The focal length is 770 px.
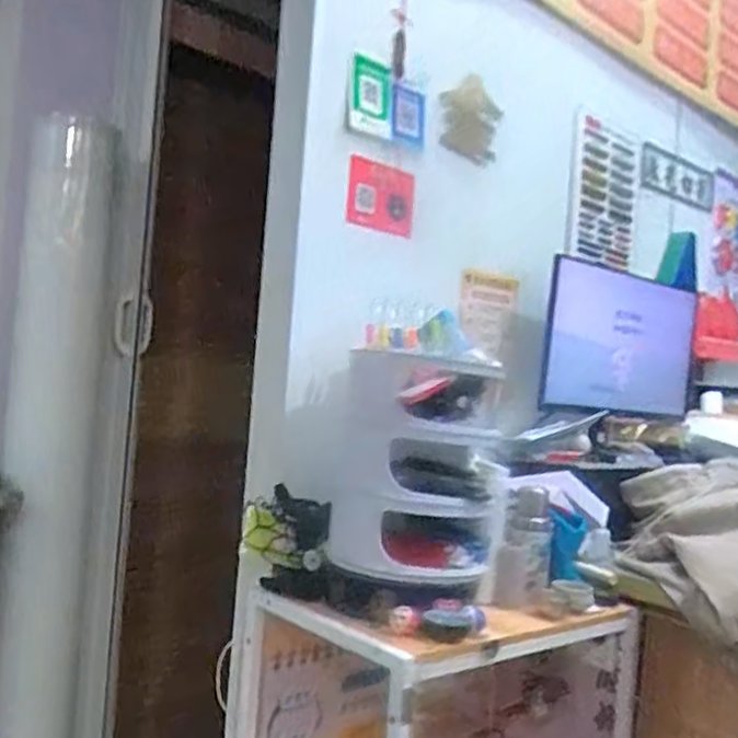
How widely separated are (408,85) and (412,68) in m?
0.03

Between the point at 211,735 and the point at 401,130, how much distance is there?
1.66 metres

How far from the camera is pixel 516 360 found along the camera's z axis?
5.142ft

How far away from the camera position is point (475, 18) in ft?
4.70

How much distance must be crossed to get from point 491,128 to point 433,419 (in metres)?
0.67

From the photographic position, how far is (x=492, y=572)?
47.12 inches

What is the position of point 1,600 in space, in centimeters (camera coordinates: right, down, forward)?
(-75.8, 47.8, 158.4)

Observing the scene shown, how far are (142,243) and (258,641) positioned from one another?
36.74 inches

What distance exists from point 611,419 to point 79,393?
1.28m

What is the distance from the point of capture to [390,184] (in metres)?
1.37

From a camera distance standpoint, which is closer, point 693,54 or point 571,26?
point 571,26

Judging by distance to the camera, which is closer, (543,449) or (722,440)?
(543,449)

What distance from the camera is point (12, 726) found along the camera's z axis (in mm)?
1671

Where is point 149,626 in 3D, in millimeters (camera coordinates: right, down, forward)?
(-618, 725, 2160)

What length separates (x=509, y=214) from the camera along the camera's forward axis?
5.061 ft

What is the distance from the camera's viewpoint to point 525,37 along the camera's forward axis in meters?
1.52

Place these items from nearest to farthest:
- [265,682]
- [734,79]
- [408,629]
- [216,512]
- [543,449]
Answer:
[408,629] → [265,682] → [543,449] → [734,79] → [216,512]

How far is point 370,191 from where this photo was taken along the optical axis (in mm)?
1343

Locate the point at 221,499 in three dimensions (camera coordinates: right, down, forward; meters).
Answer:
(-0.437, 0.388, 2.277)

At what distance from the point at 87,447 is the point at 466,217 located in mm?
1112

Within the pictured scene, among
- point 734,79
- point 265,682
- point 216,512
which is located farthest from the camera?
point 216,512

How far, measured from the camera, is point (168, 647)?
214.5cm

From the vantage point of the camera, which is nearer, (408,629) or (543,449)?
(408,629)
